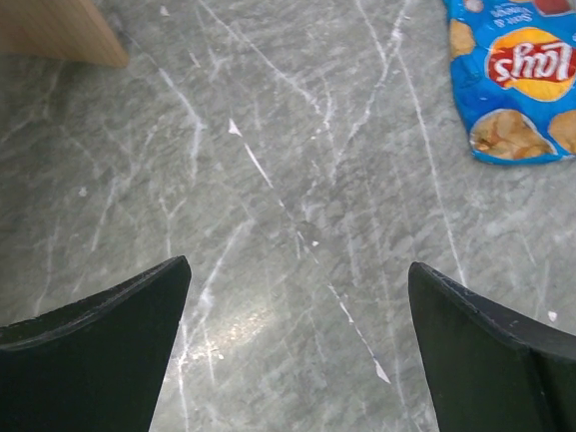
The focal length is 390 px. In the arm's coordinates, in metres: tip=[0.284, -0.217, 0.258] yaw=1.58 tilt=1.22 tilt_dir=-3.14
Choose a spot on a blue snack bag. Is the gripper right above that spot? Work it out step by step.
Blue snack bag: pixel (538, 96)
Where the gripper would land: (302, 325)
Gap right in the picture ≈ 0.253 m
Gap up in the picture ≈ 0.243 m
Picture right, in the arm's axes = (cos(yaw), sin(yaw)) = (cos(1.58), sin(1.58)) = (-0.009, 1.000)
Picture up, in the arm's axes = (-sin(yaw), cos(yaw)) = (-1.000, -0.009)
Move = gap right × picture right + gap up × picture up = 0.253 × (-0.009, 1.000) + 0.243 × (-1.000, -0.009) = (-0.245, 0.251) m
Goal = tip + move = (0.284, -0.217) + (-0.245, 0.251) = (0.039, 0.034) m
Length of the move = √((-0.245)² + 0.251²) = 0.351 m
Lined up (within 0.02 m)? 0.351 ≥ 0.02, so no
